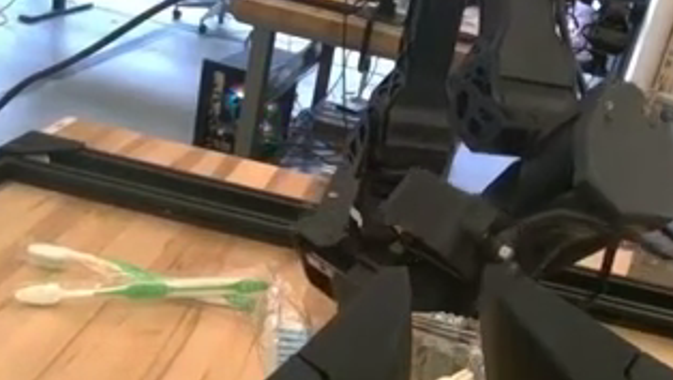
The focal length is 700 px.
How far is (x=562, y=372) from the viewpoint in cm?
7.0

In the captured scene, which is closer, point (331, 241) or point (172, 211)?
point (331, 241)

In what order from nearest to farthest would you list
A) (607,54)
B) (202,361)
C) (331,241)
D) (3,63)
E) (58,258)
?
1. (331,241)
2. (202,361)
3. (58,258)
4. (607,54)
5. (3,63)

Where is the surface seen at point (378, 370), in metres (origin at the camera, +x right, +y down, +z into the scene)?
(0.004, 0.018, 0.070)

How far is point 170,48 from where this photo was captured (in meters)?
4.322

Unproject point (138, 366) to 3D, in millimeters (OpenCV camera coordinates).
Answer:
(-134, 120, 487)

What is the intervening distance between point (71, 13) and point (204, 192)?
14.049 ft

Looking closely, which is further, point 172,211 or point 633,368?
point 172,211

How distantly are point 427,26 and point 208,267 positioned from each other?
279 mm

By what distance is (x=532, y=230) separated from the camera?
0.348 meters

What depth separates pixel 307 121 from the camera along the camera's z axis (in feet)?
9.731

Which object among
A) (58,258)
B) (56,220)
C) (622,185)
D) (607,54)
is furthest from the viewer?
(607,54)

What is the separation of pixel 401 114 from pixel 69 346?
306 millimetres

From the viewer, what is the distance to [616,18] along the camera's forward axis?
1763mm

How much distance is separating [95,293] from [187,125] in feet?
9.037

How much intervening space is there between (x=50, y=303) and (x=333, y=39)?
1.428 meters

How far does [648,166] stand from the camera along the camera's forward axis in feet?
1.093

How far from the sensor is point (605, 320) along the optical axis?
65.2 centimetres

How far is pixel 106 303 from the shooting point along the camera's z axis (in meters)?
0.544

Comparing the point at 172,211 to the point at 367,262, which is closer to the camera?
the point at 367,262

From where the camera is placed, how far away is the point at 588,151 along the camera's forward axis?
0.326 metres

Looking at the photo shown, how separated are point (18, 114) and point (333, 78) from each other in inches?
52.39

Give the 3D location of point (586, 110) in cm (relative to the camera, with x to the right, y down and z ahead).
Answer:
(12.7, -4.0, 34.4)
